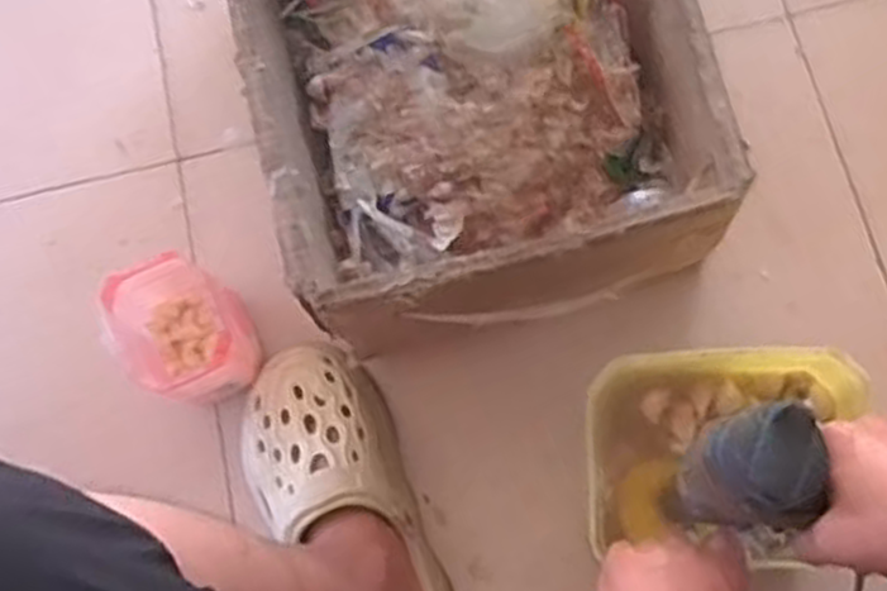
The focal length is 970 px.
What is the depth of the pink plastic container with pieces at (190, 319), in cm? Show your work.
Opposite edges: (104, 325), (255, 326)
Actual size: about 12.4 cm
Apparent size = sqrt((255 - 104)^2 + (326 - 325)^2) = 151 px
Depth = focal length * actual size / apparent size = 970 * 12.4 / 151 = 79.7 cm
